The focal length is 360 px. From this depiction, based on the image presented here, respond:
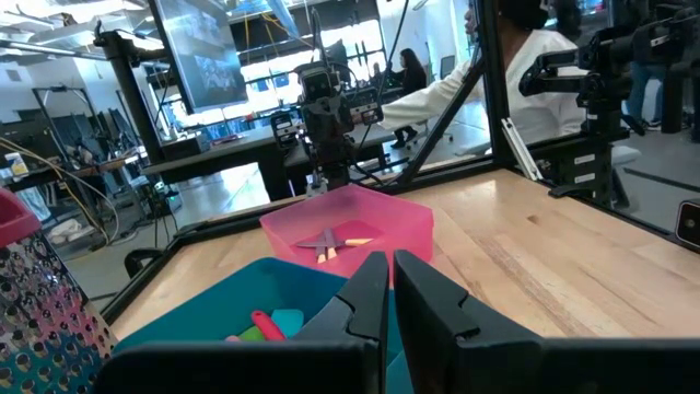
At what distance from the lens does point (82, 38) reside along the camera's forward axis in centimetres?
454.6

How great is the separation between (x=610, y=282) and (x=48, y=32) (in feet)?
19.728

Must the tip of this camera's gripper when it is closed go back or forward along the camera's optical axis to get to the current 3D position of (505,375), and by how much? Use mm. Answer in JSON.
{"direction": "back", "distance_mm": 67}

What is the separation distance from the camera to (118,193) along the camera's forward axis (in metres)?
4.650

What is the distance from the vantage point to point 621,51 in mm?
638

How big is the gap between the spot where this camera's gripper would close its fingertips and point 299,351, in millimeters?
76

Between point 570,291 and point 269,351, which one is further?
point 570,291

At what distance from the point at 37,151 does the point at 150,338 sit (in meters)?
5.292

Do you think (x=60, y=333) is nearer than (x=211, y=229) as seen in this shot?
Yes

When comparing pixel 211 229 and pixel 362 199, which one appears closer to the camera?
pixel 362 199

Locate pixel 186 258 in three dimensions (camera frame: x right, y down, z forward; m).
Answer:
(-0.322, 0.113, 0.683)

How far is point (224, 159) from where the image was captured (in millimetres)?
1070

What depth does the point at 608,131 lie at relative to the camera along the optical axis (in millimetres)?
759

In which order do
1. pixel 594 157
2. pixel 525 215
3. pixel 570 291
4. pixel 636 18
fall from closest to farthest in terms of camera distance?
pixel 570 291 < pixel 525 215 < pixel 636 18 < pixel 594 157

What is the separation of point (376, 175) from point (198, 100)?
1.849 ft

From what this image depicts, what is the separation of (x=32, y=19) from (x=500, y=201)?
5851 millimetres

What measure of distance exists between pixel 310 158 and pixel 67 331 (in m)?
0.513

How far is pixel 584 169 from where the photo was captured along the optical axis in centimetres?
75.8

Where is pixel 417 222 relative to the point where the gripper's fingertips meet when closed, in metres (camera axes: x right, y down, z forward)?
(0.072, 0.009, 0.342)

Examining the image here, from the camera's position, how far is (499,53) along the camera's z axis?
2.211 feet

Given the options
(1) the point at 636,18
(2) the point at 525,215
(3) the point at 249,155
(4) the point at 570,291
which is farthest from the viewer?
(3) the point at 249,155

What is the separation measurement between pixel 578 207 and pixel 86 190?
5407mm

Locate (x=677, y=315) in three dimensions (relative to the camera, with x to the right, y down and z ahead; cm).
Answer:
(26.9, 9.5, 29.1)

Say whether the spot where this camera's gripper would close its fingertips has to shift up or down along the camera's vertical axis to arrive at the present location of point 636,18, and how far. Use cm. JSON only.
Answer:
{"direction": "up", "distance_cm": 33.7}

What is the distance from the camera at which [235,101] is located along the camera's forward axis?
1318mm

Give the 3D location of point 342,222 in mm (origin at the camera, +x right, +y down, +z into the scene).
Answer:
(-18, 41, 653)

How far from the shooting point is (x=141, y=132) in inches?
41.33
